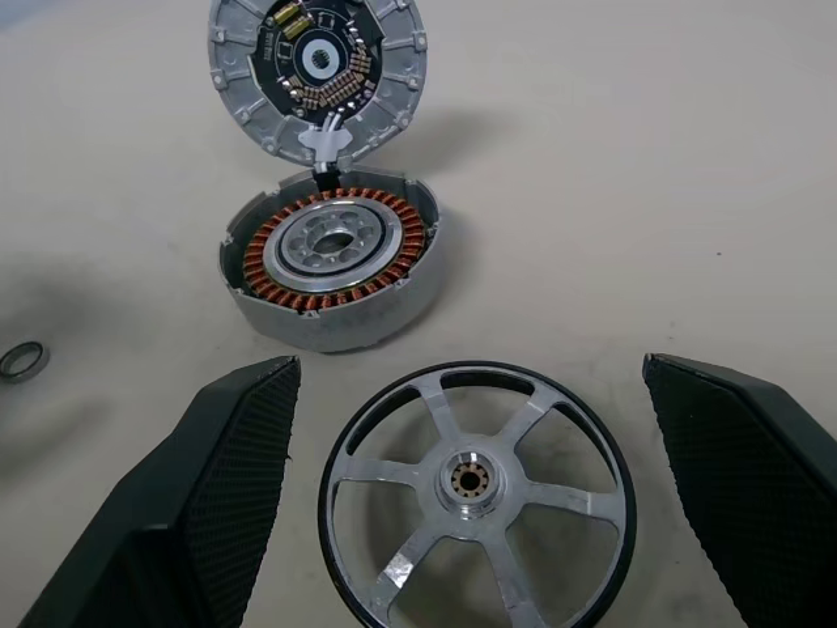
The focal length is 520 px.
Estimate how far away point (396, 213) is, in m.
0.216
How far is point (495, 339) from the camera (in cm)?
19.2
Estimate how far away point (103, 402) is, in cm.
19.6
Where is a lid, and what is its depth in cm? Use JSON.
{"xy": [321, 77], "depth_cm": 22.1}
